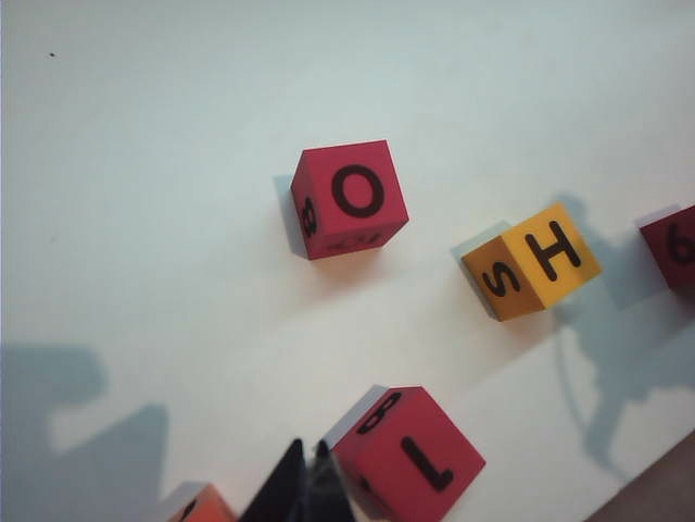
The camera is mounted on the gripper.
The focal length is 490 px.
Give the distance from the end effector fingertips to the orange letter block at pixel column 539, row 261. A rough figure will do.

23 centimetres

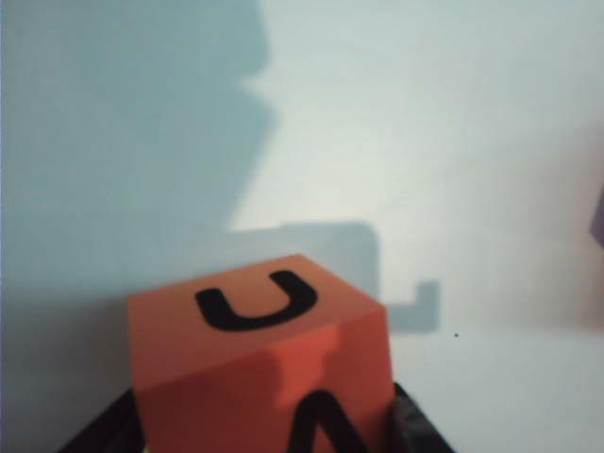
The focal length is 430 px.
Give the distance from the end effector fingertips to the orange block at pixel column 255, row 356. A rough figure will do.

2 centimetres

